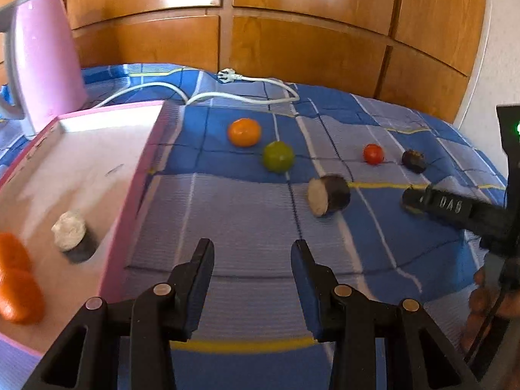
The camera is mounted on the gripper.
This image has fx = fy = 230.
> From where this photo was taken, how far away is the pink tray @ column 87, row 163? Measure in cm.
~21.9 centimetres.
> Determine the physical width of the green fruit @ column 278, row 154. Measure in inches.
~1.3 inches.
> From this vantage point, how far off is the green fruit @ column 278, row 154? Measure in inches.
~9.1 inches.
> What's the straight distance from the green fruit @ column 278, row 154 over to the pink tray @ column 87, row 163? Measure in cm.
~21.4 centimetres.
